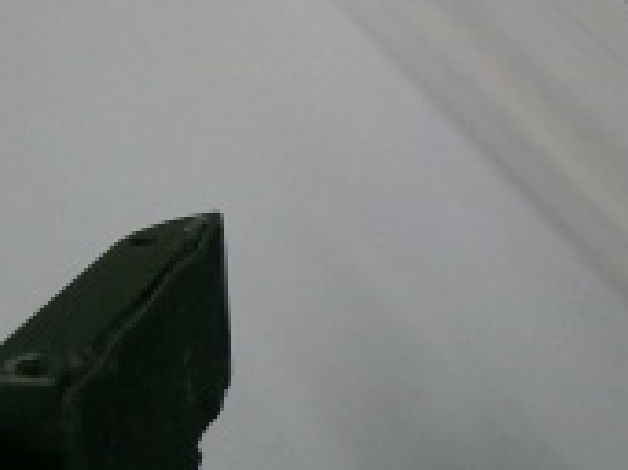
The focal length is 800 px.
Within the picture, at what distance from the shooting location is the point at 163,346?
0.249 feet

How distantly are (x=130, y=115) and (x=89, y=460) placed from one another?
5.93 inches

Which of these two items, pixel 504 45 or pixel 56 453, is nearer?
pixel 56 453

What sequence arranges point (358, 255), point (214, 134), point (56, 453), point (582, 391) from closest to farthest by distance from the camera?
point (56, 453) → point (582, 391) → point (358, 255) → point (214, 134)

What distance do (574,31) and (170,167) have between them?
10.7 centimetres

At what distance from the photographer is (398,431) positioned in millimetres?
152

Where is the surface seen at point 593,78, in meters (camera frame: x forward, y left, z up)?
(0.189, -0.069, 0.039)

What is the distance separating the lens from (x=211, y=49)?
0.704 ft

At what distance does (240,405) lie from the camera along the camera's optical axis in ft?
0.53

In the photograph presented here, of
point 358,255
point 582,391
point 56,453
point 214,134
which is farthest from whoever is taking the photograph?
point 214,134

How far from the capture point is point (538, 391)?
0.494 feet

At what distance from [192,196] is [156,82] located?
0.04 metres

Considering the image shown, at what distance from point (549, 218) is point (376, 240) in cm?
3.8

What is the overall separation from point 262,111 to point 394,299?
6.2 cm

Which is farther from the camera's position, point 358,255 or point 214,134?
point 214,134

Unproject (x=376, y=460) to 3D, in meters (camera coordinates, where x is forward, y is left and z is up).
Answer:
(0.150, -0.012, -0.042)

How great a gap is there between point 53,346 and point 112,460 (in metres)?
0.01

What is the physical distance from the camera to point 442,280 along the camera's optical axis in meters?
0.17

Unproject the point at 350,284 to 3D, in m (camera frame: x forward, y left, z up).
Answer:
(0.170, -0.008, -0.010)

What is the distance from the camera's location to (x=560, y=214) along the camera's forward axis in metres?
0.17

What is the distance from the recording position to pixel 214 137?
0.649ft

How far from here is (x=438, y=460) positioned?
147 millimetres

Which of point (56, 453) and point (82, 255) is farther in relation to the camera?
point (82, 255)
